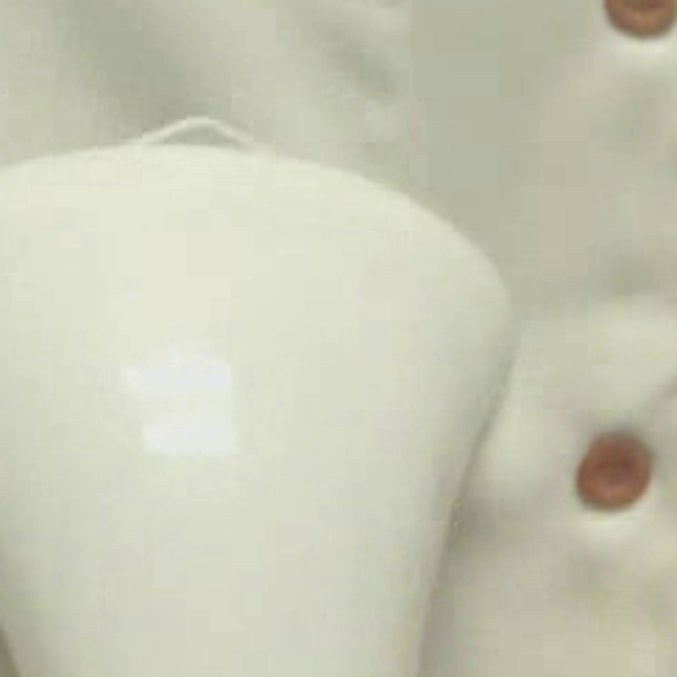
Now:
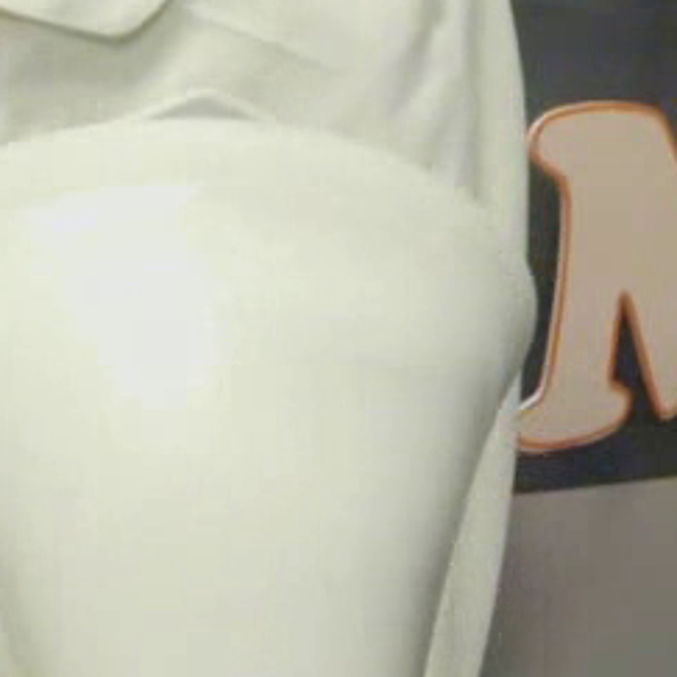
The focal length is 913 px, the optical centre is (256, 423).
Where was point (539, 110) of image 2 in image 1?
out of view
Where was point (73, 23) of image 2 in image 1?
out of view
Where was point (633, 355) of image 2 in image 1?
out of view
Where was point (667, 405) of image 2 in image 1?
out of view
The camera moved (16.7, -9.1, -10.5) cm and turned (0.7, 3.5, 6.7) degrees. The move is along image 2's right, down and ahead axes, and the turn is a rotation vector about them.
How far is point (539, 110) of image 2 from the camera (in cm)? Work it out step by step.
Same point in image 1: out of view, so can't triangulate
Depth by eye ≈ 59.8 cm
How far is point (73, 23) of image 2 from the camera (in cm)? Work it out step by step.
Same point in image 1: out of view, so can't triangulate
Depth by eye ≈ 23.0 cm
